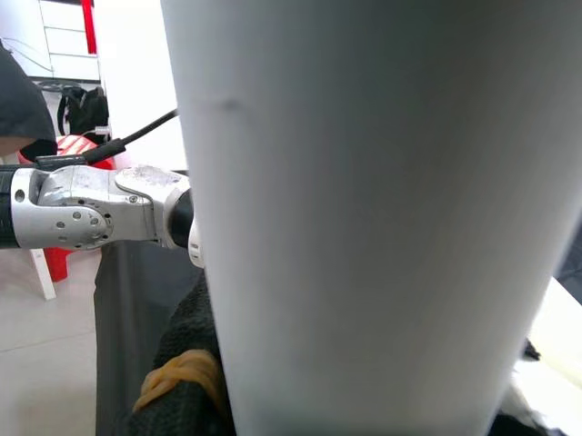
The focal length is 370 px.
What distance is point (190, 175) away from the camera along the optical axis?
0.062 metres

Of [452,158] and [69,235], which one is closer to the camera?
[452,158]

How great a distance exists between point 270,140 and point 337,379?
40mm

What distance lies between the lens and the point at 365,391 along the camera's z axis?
61 millimetres

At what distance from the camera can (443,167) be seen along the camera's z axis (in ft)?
0.143

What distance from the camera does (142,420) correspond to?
61 mm

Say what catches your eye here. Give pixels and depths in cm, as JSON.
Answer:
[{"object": "leg", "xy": [383, 210], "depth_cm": 4.7}]

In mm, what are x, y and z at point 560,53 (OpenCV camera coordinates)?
(30, -18, 41)

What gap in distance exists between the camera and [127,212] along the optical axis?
10.69 inches

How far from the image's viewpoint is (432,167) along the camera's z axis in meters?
0.044

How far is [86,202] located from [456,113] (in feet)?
0.875

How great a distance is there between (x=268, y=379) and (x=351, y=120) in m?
0.046

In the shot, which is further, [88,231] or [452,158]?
[88,231]

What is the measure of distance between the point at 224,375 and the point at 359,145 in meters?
0.051

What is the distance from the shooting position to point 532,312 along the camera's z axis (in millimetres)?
61

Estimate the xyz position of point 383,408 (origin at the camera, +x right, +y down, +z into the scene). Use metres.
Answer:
(0.016, 0.033, 0.062)

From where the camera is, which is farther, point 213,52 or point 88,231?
point 88,231

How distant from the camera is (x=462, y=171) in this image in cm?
4.4
